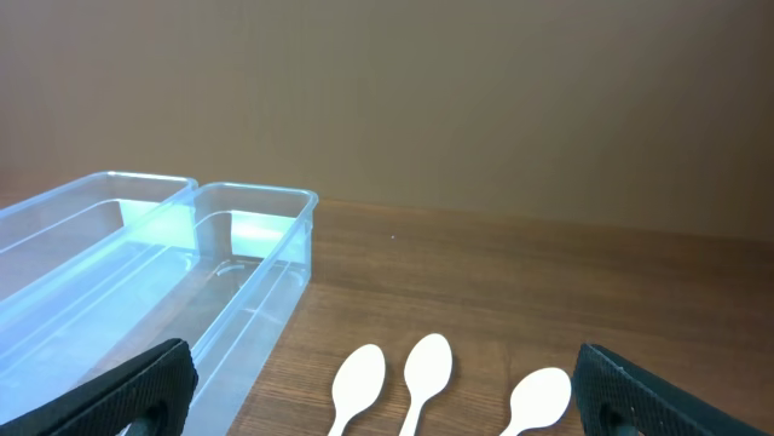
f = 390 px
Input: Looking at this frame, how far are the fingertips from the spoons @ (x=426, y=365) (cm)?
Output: 25.8
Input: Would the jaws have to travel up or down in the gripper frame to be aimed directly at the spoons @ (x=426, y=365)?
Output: down
